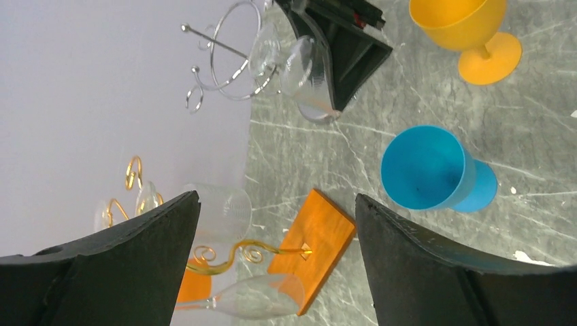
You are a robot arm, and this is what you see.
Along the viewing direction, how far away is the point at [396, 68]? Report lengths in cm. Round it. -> 51cm
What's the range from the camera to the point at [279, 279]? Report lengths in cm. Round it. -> 41cm
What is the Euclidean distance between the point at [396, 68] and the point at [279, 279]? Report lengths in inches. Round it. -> 16in
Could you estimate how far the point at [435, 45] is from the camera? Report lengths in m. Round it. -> 0.46m
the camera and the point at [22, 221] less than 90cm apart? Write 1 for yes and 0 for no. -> 1
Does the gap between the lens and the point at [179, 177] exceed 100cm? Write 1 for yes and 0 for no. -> 0
